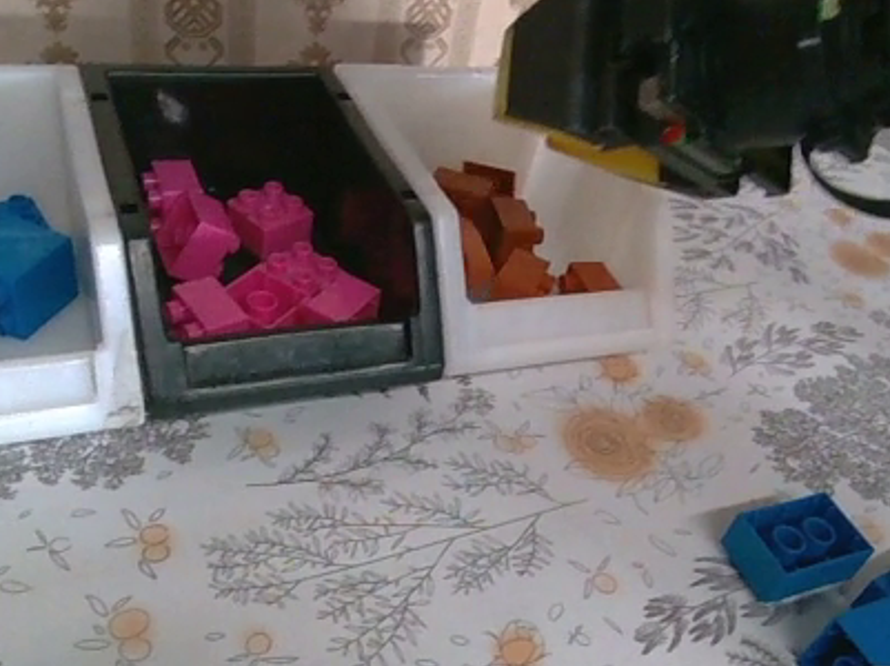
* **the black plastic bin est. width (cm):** 12
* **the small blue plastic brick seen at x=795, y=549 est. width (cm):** 4
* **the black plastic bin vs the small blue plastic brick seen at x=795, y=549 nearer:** small blue plastic brick
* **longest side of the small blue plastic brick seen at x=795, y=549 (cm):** 5
